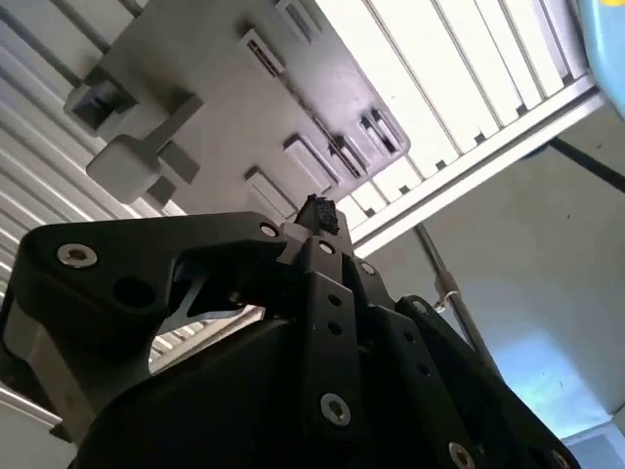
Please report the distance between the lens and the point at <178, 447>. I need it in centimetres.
I'd say 5.3 centimetres.
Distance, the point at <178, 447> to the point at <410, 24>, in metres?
Best guess: 0.323 metres.
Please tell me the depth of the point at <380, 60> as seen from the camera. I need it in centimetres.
30.8 centimetres from the camera.
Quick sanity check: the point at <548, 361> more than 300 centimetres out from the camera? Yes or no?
No
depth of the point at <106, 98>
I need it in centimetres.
That's 30.3 centimetres.
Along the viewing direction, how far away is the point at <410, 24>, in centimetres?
29.5 centimetres from the camera.
